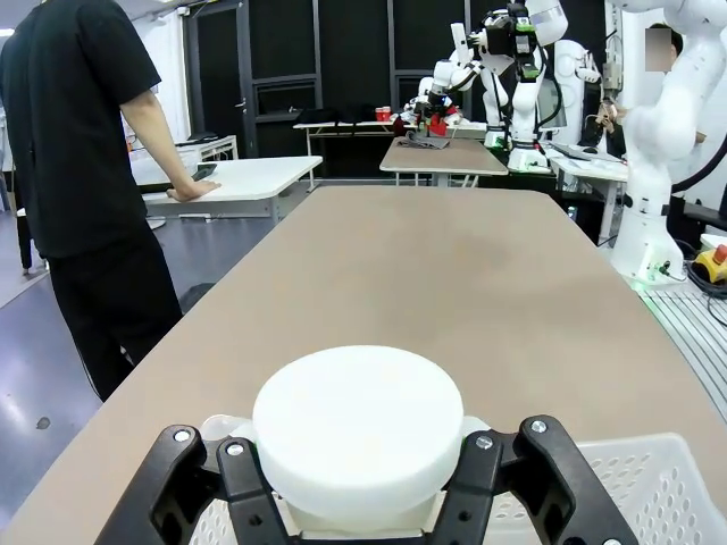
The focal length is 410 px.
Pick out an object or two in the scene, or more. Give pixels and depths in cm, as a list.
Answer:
- cap (358, 434): 9.5 cm

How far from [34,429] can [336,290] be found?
1743 mm

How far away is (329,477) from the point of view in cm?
8.4

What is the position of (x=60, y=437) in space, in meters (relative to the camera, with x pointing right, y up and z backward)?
(-1.262, -0.659, -1.300)

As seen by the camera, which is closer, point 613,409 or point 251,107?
point 613,409

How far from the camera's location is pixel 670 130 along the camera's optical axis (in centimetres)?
59.7

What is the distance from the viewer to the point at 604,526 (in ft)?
0.232

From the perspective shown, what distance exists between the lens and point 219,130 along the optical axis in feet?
17.296

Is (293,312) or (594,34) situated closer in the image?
(293,312)

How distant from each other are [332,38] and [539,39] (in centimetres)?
452.1

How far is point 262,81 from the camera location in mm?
4818

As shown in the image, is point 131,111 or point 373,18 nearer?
point 131,111

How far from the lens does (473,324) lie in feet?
1.463

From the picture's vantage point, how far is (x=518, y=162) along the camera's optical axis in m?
1.827

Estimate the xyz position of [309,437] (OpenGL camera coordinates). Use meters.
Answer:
(-0.013, -0.038, -0.095)

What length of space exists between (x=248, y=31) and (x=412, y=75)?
224.1 centimetres

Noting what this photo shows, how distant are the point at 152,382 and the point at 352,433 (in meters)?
0.345

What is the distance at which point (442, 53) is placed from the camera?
4.243 metres
